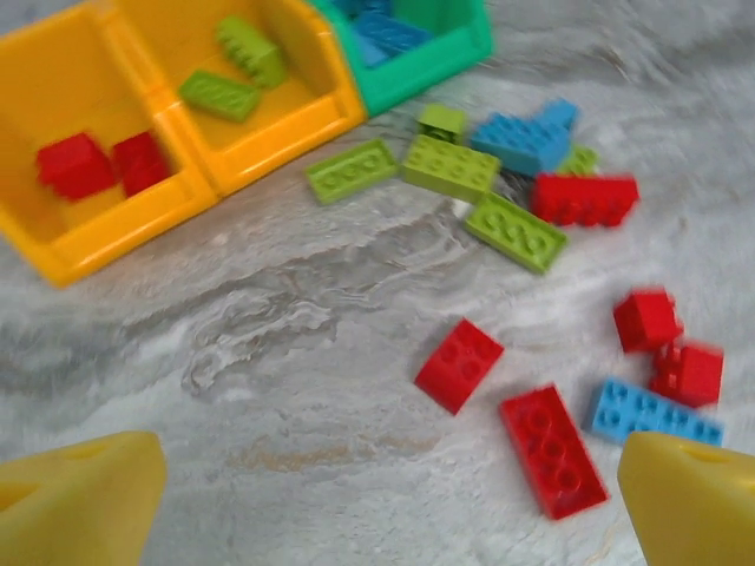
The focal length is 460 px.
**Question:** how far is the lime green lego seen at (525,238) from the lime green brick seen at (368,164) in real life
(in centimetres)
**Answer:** 12.8 centimetres

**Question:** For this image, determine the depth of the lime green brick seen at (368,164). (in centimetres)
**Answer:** 35.0 centimetres

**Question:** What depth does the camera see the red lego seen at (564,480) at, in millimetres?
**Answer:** 239 millimetres

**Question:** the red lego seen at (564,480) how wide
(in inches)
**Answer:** 1.3 inches

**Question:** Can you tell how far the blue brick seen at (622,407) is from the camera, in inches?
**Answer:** 9.9 inches

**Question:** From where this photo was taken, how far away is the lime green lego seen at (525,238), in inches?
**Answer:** 12.3 inches

